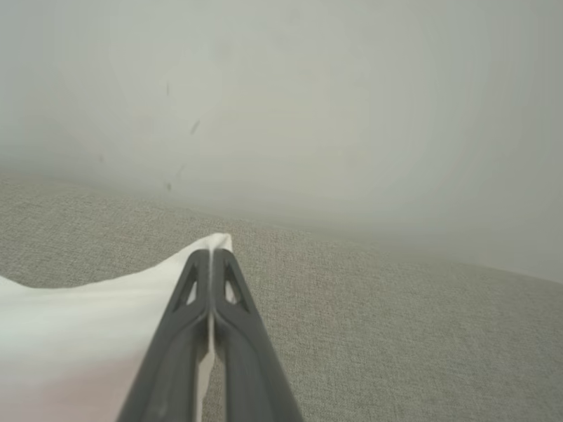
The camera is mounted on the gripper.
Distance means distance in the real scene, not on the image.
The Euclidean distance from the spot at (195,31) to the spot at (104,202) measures 180 mm.
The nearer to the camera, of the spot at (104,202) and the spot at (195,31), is the spot at (104,202).
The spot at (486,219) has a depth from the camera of 435 mm.
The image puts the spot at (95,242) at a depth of 221 mm.
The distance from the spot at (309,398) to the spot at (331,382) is 17 mm.
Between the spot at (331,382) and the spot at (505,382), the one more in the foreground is the spot at (331,382).
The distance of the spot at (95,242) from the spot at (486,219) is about 421 mm.
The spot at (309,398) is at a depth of 175 mm.
